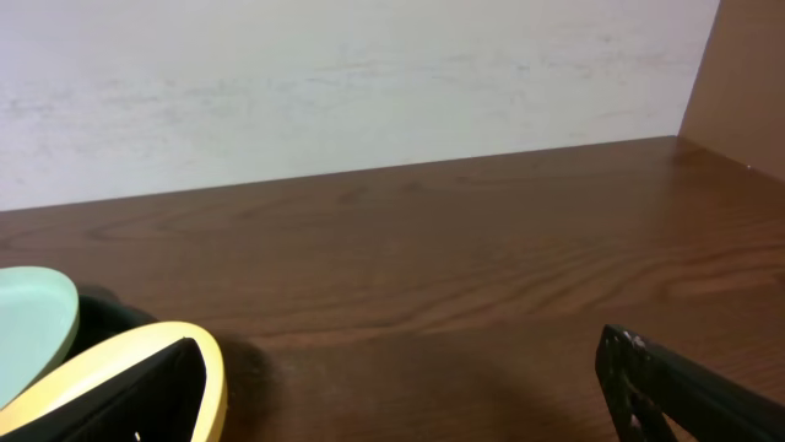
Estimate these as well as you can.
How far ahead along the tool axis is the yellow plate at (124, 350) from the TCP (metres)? 0.15 m or so.
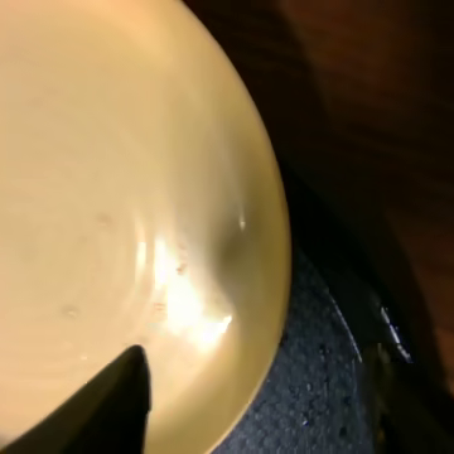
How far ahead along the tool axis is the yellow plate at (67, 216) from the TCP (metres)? 0.06 m or so.
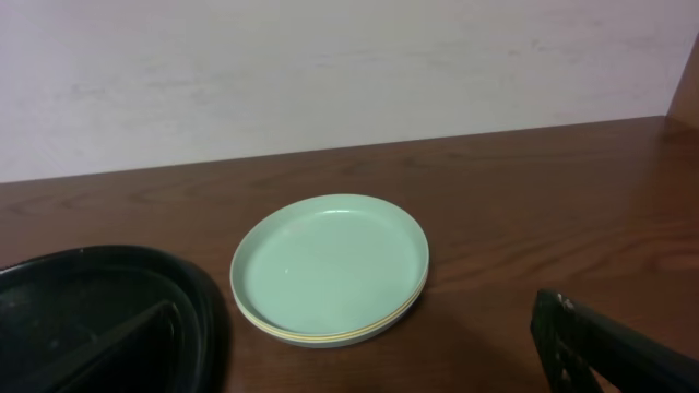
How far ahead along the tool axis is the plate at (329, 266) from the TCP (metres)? 0.21 m or so.
